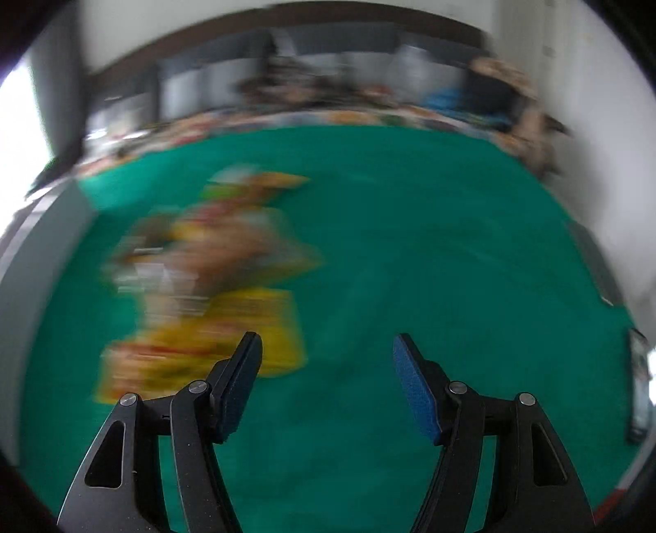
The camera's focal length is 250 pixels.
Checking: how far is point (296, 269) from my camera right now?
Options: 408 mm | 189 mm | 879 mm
189 mm
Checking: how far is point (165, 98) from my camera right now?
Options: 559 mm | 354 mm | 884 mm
884 mm
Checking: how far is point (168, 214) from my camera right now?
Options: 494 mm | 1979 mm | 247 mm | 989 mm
247 mm
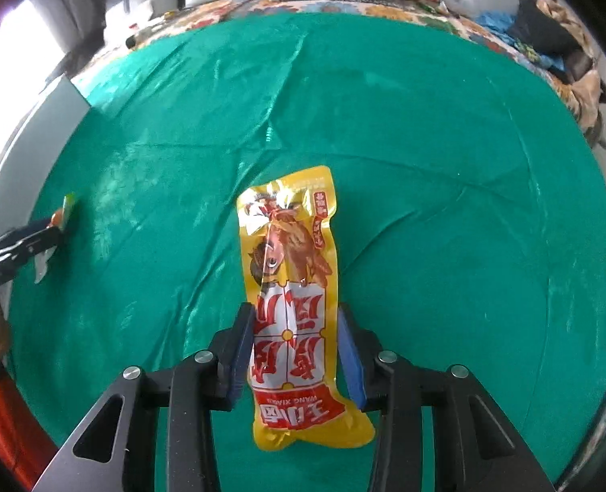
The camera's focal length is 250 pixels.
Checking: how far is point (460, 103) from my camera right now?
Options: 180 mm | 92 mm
180 mm
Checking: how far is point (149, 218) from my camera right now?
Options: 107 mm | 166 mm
166 mm
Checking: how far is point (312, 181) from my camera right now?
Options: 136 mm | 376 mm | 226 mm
136 mm
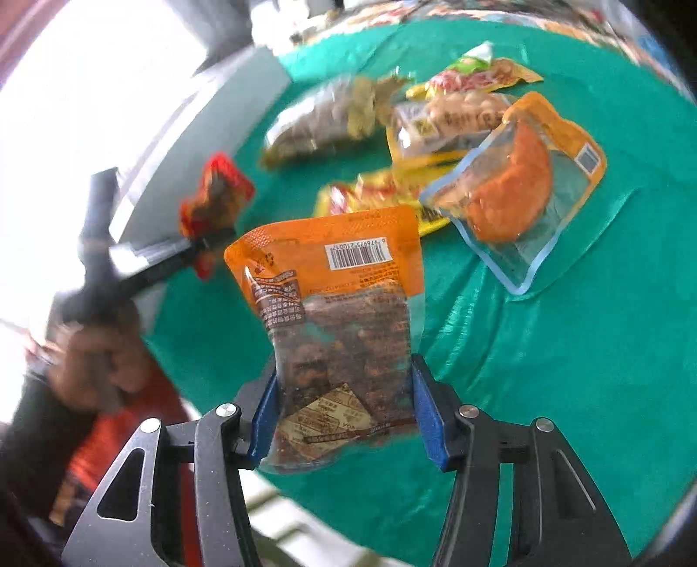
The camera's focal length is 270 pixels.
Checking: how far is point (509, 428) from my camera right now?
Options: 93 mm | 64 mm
64 mm
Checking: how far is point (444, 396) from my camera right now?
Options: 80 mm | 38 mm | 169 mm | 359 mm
80 mm
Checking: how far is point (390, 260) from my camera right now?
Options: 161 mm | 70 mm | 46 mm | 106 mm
106 mm
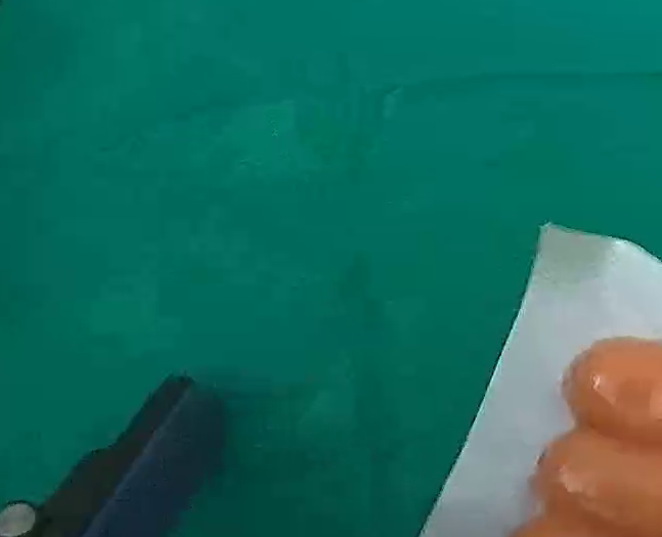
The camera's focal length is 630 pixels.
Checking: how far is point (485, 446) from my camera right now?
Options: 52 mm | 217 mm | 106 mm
106 mm
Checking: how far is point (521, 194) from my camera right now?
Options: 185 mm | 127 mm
127 mm
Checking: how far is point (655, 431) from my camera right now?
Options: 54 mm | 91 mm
91 mm
